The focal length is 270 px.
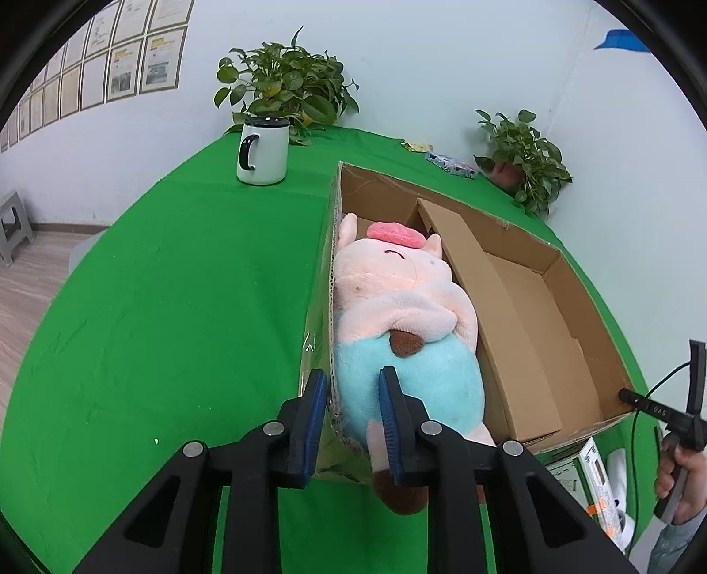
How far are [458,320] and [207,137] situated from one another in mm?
1204

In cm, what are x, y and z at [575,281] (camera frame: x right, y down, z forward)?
(38.3, -3.8, 35.8)

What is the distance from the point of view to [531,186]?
2.576ft

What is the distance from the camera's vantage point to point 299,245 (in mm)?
327

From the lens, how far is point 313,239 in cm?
34.3

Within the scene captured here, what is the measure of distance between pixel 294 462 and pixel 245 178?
1.483ft

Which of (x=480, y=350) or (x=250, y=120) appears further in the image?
(x=250, y=120)

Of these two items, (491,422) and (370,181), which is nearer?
(491,422)

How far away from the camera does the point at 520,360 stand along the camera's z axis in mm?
163

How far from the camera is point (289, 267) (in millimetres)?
295

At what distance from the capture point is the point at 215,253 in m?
0.283

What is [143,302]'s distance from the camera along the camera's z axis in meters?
0.213

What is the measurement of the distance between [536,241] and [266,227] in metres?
0.449

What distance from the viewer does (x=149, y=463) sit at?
128 mm

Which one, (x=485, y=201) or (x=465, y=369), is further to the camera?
(x=485, y=201)

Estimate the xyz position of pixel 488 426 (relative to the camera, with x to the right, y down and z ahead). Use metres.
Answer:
(0.080, 0.073, 0.137)

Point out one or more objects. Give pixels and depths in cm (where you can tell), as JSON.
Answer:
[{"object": "potted plant", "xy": [287, 88], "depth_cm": 59.6}, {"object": "white mug", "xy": [262, 149], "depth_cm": 37.6}, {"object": "cardboard divider", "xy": [486, 300], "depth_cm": 19.6}, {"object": "open cardboard box", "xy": [442, 194]}, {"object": "small printed box", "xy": [450, 160], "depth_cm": 82.4}]

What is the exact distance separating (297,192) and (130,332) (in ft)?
1.102
